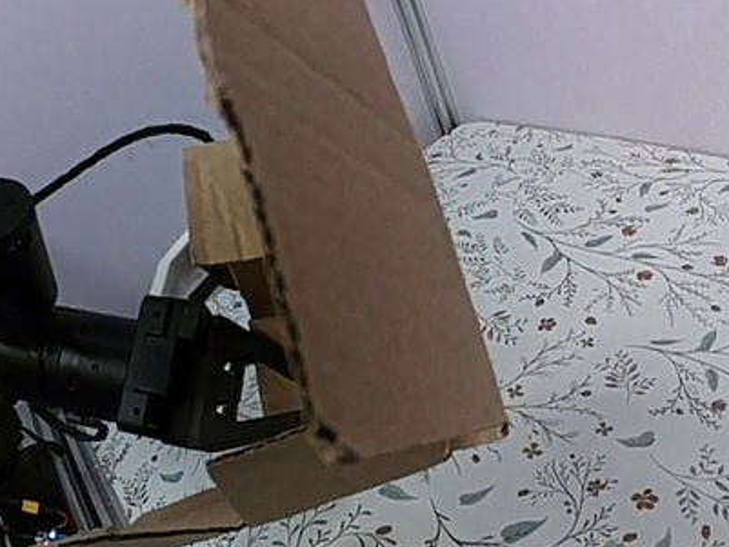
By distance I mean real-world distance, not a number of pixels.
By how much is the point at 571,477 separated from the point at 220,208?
0.345m

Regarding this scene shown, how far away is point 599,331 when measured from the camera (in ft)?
1.630

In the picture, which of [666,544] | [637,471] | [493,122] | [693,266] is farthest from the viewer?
[493,122]

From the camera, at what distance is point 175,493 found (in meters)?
0.501

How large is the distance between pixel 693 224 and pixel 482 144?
370 mm

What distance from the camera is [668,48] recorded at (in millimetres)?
612

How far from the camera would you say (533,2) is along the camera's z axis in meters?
0.719

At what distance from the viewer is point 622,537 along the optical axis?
34.6 cm

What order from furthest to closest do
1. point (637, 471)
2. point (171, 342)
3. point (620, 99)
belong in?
point (620, 99) > point (637, 471) > point (171, 342)

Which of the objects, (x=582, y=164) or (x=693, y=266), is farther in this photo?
(x=582, y=164)

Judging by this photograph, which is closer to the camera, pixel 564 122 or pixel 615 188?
pixel 615 188

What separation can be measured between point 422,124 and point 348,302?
37.30 inches

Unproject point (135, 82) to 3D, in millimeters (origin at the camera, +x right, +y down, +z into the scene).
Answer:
(-269, -227, 677)

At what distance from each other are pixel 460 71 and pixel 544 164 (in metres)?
0.238

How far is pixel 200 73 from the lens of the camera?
72.4 cm

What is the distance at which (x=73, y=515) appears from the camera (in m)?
0.501

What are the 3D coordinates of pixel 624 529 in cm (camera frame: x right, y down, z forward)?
(16.7, 16.1, 34.9)

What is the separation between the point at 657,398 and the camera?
16.59 inches

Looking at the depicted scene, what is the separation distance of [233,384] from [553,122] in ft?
2.213

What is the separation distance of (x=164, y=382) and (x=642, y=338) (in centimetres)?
37.9

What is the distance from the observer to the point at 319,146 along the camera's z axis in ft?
0.191

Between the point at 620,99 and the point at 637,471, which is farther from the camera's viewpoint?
the point at 620,99

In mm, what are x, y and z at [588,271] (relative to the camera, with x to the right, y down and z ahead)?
(212, -1, 563)
